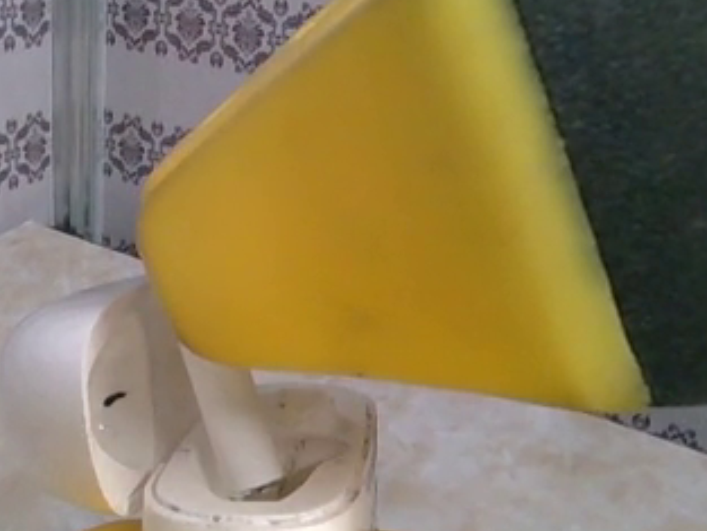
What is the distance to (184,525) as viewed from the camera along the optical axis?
0.074 m

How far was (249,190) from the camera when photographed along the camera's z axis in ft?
0.231

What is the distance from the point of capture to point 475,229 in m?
0.062

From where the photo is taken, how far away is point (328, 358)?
7.3 cm

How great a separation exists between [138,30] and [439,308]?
799 millimetres

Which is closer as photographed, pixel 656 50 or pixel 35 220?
pixel 656 50

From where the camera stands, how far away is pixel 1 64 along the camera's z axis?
2.503 feet

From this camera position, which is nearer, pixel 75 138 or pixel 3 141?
pixel 3 141

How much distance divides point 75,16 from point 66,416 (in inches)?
31.72

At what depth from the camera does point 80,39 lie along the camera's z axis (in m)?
0.815

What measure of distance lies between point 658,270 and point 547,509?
53.0 centimetres

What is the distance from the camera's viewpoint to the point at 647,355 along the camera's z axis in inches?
2.49

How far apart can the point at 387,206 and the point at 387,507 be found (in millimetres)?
498

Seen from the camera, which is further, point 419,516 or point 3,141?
point 3,141

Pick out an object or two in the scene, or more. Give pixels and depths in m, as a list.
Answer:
- earbud (222, 423): 0.083 m

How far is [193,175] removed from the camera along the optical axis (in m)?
0.072

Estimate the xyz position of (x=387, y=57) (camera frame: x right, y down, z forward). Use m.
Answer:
(0.002, -0.014, 0.060)

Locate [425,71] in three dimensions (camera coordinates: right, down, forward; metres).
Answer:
(0.005, -0.013, 0.059)
